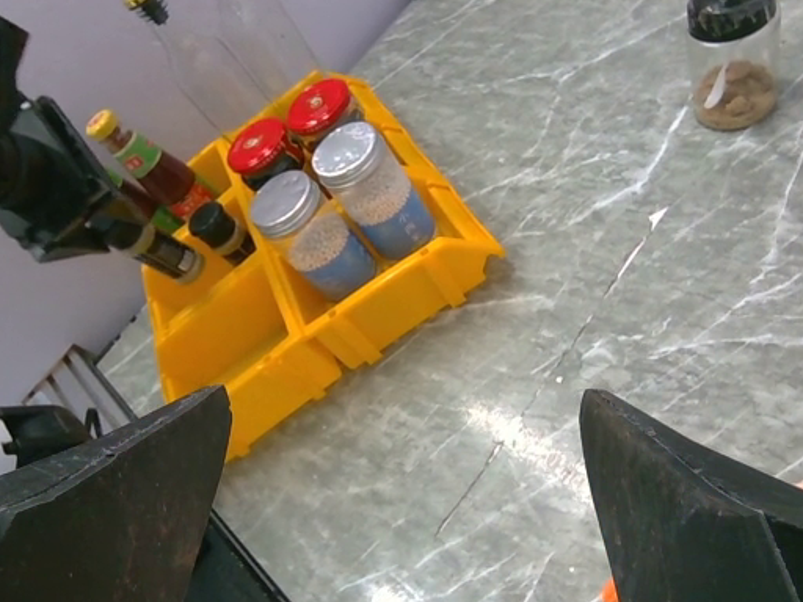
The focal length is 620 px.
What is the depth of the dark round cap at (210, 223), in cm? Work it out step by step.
Actual size ≈ 4.1 cm
Opposite edges: (197, 210), (227, 240)
Size in the image = √((227 - 197)² + (240 - 210)²) = 42 px
Distance from the camera = focal length × actual size / size in the image = 620 × 4.1 / 42 = 60.5 cm
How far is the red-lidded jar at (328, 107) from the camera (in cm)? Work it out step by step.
Actual size ≈ 6.2 cm
Opposite edges: (291, 130), (350, 94)
Size in the image = √((350 - 291)² + (130 - 94)²) = 69 px
Distance from the camera = focal length × actual size / size in the image = 620 × 6.2 / 69 = 55.7 cm
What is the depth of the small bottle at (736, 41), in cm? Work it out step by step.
Actual size ≈ 6.4 cm
Opposite edges: (689, 41), (778, 41)
Size in the image = 778 - 689 = 89 px
Distance from the camera = focal length × actual size / size in the image = 620 × 6.4 / 89 = 44.6 cm
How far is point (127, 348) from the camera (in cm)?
73.6
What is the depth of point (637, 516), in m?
0.108
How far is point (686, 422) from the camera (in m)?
0.410
